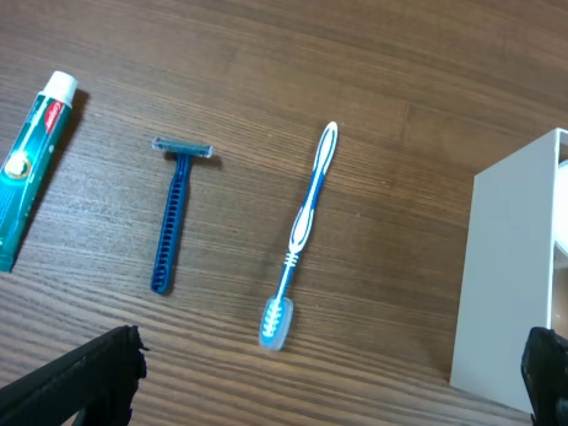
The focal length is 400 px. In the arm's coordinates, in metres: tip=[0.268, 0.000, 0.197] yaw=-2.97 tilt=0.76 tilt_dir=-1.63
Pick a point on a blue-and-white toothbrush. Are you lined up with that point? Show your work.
Blue-and-white toothbrush: pixel (277, 314)
Spot straight below the gripper: (273, 330)
Offset right in the image ~ 0.003 m
Offset up in the image ~ 0.011 m
Image right, in the arm's axes = (cos(yaw), sin(yaw)) = (cos(-2.97), sin(-2.97)) = (-0.985, -0.171)
Image up, in the arm's axes = (-sin(yaw), cos(yaw)) = (0.171, -0.985)
Move = offset right * image right + offset up * image up = 0.003 * (-0.985, -0.171) + 0.011 * (0.171, -0.985) = (-0.001, -0.011) m
New position = tip + move = (0.268, 0.000) + (-0.001, -0.011) = (0.267, -0.011) m
Distance to move = sqrt((-0.001)**2 + (-0.011)**2) = 0.011 m
Lined up (within 0.02 m)? 0.011 < 0.02, so yes
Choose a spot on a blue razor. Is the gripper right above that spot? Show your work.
Blue razor: pixel (188, 150)
Spot straight below the gripper: (273, 330)
Offset right in the image ~ -0.069 m
Offset up in the image ~ 0.128 m
Image right, in the arm's axes = (cos(yaw), sin(yaw)) = (cos(-2.97), sin(-2.97)) = (-0.985, -0.171)
Image up, in the arm's axes = (-sin(yaw), cos(yaw)) = (0.171, -0.985)
Move = offset right * image right + offset up * image up = -0.069 * (-0.985, -0.171) + 0.128 * (0.171, -0.985) = (0.090, -0.114) m
New position = tip + move = (0.268, 0.000) + (0.090, -0.114) = (0.358, -0.114) m
Distance to move = sqrt(0.090**2 + (-0.114)**2) = 0.145 m
Lined up (within 0.02 m)? 0.145 >= 0.02, so no
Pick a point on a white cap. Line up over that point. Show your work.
White cap: pixel (61, 84)
Spot straight below the gripper: (273, 330)
Offset right in the image ~ -0.162 m
Offset up in the image ~ 0.169 m
Image right, in the arm's axes = (cos(yaw), sin(yaw)) = (cos(-2.97), sin(-2.97)) = (-0.985, -0.171)
Image up, in the arm's axes = (-sin(yaw), cos(yaw)) = (0.171, -0.985)
Move = offset right * image right + offset up * image up = -0.162 * (-0.985, -0.171) + 0.169 * (0.171, -0.985) = (0.188, -0.139) m
New position = tip + move = (0.268, 0.000) + (0.188, -0.139) = (0.456, -0.139) m
Distance to move = sqrt(0.188**2 + (-0.139)**2) = 0.234 m
Lined up to begin with (within 0.02 m)? 0.234 >= 0.02, so no
